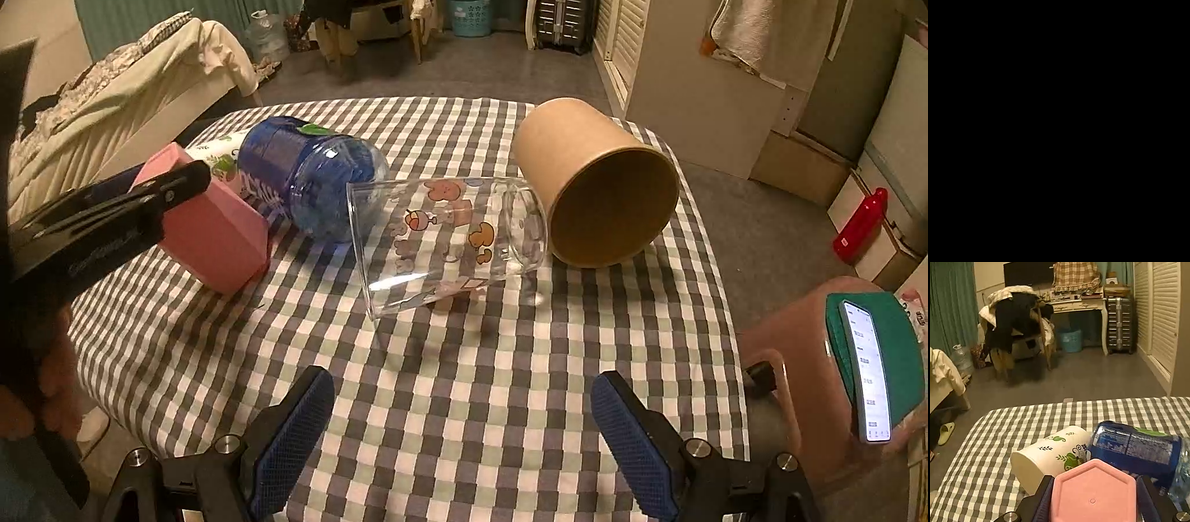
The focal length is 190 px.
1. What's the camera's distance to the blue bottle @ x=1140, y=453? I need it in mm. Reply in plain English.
Maybe 143 mm.
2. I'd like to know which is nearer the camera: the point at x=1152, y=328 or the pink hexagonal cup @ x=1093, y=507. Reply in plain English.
Pretty sure it's the pink hexagonal cup @ x=1093, y=507.
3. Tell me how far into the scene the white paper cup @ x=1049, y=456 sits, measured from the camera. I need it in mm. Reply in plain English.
The camera is 169 mm from the white paper cup @ x=1049, y=456.
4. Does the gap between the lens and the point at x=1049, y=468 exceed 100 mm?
Yes
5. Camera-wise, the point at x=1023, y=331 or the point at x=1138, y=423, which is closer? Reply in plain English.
The point at x=1138, y=423, it seems.
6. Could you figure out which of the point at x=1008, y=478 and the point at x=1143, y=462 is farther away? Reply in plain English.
The point at x=1008, y=478 is further away.
